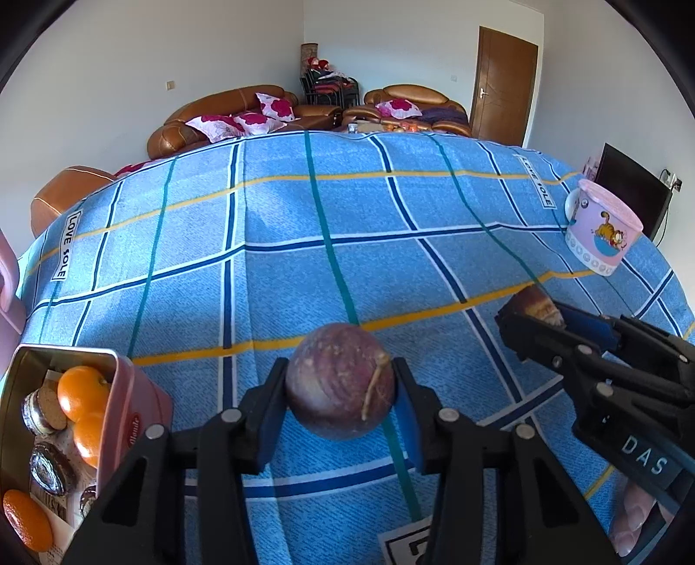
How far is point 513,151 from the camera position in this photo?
28.8 cm

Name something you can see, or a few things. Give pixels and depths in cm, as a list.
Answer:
- open pink tin (143,412): 8.7 cm
- purple-brown passion fruit (341,380): 8.8 cm

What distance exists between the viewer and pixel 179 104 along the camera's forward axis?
164.4cm

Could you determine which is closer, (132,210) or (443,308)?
(443,308)

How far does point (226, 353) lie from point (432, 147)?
297 millimetres

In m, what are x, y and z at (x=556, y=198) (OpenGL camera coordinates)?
(0.311, 0.142, -0.267)

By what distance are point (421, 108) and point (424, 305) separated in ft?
11.39

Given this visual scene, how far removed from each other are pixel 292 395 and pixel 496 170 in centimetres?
34.0

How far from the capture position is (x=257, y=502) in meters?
0.09

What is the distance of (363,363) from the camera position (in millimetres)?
91

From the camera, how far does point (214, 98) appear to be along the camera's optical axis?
5.940ft

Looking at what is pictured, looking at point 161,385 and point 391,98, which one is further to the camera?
point 391,98

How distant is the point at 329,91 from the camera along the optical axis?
275.7cm

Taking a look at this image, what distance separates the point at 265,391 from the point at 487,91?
4341 millimetres

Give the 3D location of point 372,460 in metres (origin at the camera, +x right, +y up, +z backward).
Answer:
(0.015, -0.075, -0.106)

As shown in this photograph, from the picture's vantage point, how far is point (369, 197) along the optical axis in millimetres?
231

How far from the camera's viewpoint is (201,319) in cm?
15.7

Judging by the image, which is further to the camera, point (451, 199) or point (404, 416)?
point (451, 199)
